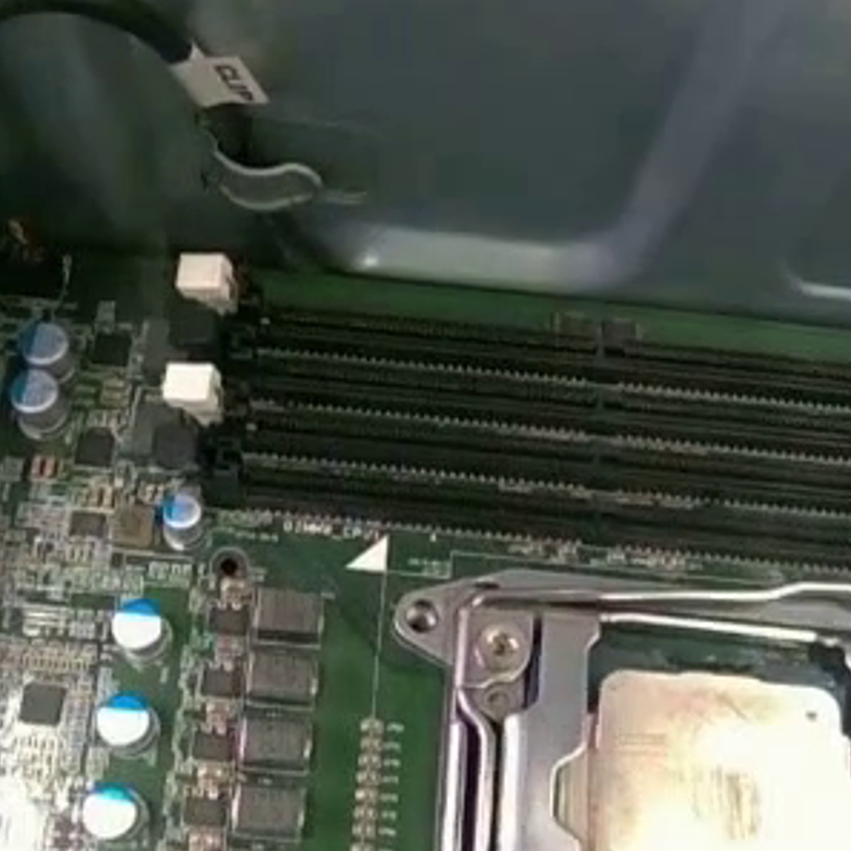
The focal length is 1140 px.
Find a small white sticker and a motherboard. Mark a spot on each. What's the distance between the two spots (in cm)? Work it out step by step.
Small white sticker: pixel (213, 78), depth ≈ 16.5 cm
Motherboard: pixel (265, 666), depth ≈ 17.6 cm
Offset in the image plane ≈ 8.6 cm
Depth offset = 17.6 − 16.5 = 1.1 cm
Straight-line distance = √(offset in the image plane² + depth offset²) = √(8.6² + 1.1²) = 8.7 cm
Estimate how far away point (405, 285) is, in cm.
20.3
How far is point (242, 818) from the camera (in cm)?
16.9
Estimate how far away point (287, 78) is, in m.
0.166
